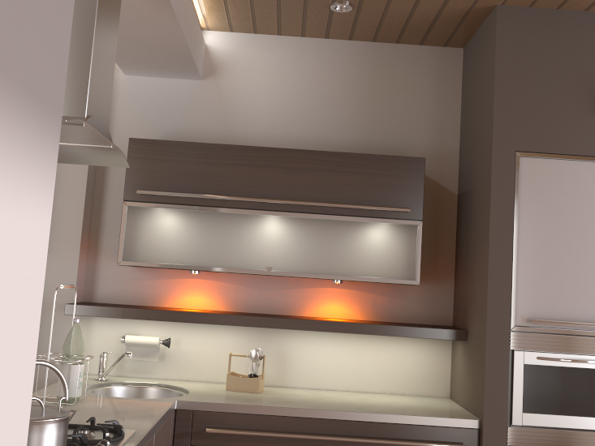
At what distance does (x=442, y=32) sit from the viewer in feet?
11.6

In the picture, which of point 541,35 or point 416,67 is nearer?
point 541,35

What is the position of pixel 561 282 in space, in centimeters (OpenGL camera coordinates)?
(112, -25, -307)

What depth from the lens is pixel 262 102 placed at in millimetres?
3703

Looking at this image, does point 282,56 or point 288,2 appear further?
point 282,56

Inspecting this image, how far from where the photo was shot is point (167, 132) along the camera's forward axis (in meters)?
3.68

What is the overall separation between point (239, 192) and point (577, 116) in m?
1.54

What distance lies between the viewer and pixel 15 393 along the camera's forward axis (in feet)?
4.49

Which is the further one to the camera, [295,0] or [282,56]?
[282,56]

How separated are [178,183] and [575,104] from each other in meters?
1.81

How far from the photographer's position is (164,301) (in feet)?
11.9

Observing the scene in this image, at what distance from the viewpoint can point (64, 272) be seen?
347 centimetres

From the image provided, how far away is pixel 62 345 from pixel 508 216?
7.01 feet

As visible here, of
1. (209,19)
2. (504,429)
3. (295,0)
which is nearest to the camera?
(504,429)

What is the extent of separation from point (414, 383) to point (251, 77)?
1.76 metres

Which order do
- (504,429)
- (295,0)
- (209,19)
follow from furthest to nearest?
(209,19) > (295,0) > (504,429)

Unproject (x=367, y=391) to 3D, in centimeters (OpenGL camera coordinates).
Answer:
(34, -83, -360)

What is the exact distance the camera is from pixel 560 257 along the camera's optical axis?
307 cm

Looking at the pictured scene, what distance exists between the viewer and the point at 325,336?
362cm

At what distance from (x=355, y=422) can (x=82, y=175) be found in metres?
1.74

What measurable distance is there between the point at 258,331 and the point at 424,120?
137 centimetres

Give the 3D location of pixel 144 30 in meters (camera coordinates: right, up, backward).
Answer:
(-0.64, 0.81, -2.98)

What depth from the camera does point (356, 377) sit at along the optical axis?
11.8ft
